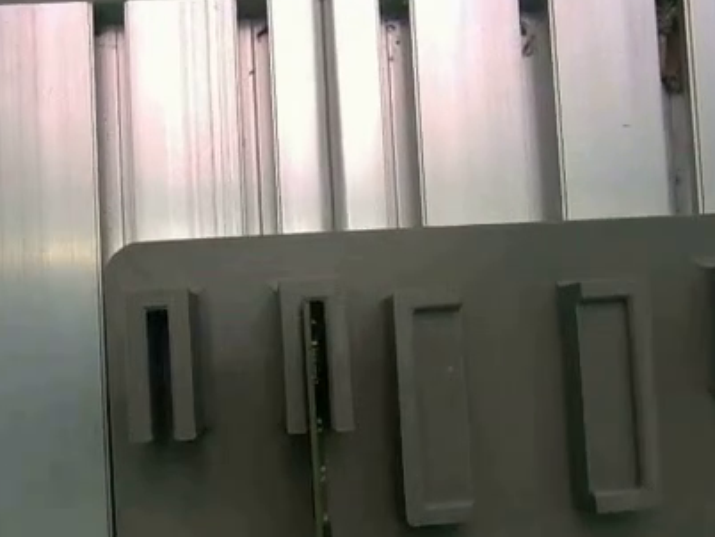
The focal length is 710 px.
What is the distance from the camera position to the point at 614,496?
180 millimetres

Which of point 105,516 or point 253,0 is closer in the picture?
point 105,516

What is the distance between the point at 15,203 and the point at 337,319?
0.312ft

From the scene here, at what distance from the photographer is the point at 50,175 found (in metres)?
0.186

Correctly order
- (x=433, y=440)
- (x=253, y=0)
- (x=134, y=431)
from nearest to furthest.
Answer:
1. (x=134, y=431)
2. (x=433, y=440)
3. (x=253, y=0)

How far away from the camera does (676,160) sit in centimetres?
21.6

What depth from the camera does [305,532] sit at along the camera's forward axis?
0.581 feet

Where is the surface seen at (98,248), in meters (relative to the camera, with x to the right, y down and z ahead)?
(-0.070, -0.006, 0.184)

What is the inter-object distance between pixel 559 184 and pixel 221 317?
102 millimetres

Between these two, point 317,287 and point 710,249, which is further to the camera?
point 710,249

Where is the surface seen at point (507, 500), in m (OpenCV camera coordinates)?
(0.039, 0.061, 0.186)

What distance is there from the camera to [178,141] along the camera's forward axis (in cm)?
19.2

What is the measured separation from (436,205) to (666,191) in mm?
65

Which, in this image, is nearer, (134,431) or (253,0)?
(134,431)

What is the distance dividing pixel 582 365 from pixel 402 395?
47mm

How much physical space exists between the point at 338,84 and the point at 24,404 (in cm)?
12.3

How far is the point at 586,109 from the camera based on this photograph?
0.688ft

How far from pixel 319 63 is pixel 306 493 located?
117 millimetres

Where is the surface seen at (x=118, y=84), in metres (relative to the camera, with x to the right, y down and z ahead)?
(-0.067, -0.051, 0.193)

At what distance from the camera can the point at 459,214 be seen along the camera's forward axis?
200 mm

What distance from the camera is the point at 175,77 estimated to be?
194 millimetres

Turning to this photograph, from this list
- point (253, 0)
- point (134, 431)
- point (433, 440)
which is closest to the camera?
point (134, 431)

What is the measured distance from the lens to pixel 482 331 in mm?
189
